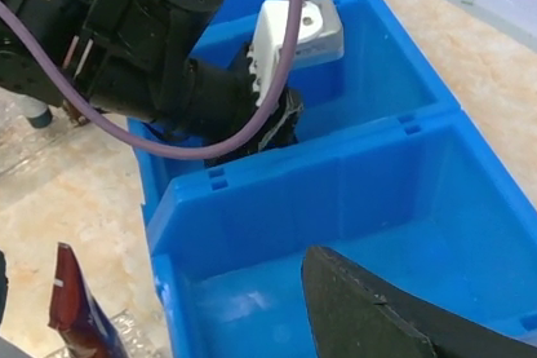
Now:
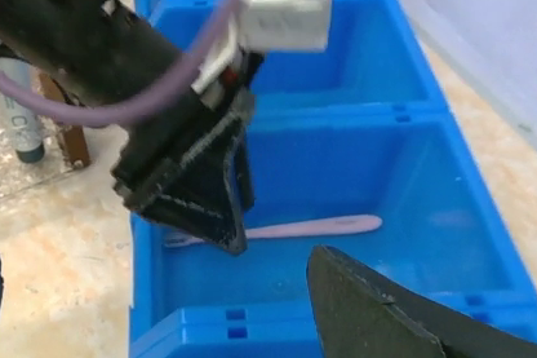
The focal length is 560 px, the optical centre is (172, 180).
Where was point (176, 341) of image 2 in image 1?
[173, 204]
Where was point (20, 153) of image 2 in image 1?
[31, 120]
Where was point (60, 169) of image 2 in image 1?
[67, 127]
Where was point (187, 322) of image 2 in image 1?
[179, 187]
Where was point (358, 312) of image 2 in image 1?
on the gripper
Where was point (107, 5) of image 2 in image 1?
moved
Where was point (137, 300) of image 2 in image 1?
[144, 201]
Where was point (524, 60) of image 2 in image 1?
out of view
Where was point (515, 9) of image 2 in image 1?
out of view
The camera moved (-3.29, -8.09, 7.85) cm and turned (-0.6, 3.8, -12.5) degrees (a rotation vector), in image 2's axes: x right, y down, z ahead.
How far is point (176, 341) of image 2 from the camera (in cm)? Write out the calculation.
Match in image 1: (173, 204)
Lens distortion: small
Without the rotation = (173, 204) rotated by (0.6, -3.8, 12.5) degrees = (132, 194)
Disparity in y = 194 - 341 = -147 px
Pixels from centre = 194 - 180 = 14 px
Depth = (focal length · move down - pixels from centre · move ahead) / disparity = (560 · (-8.09) - 14 · 7.85) / (-147) = (-4530.4 - 109.9) / (-147) = -4640.3 / (-147) = 31.6 cm
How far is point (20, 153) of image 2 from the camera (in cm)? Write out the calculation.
Match in image 1: (31, 120)
Lens distortion: small
Without the rotation = (31, 120) rotated by (0.6, -3.8, 12.5) degrees = (8, 79)
Disparity in y = 79 - 153 = -74 px
Pixels from centre = 79 - 180 = -101 px
Depth = (focal length · move down - pixels from centre · move ahead) / disparity = (560 · (-8.09) - (-101) · 7.85) / (-74) = (-4530.4 - (-792.85)) / (-74) = -3737.55 / (-74) = 50.5 cm
